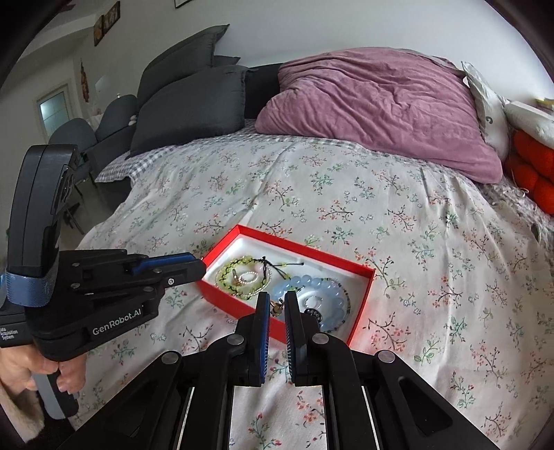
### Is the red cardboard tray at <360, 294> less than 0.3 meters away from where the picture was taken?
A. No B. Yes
B

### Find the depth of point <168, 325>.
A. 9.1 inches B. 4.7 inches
A

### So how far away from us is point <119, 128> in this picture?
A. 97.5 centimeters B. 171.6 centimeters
A

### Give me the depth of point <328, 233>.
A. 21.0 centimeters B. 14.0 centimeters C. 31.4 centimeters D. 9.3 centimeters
C

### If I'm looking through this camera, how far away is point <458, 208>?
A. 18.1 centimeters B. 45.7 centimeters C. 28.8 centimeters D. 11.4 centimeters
C

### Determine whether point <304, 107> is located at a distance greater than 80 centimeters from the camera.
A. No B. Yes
A

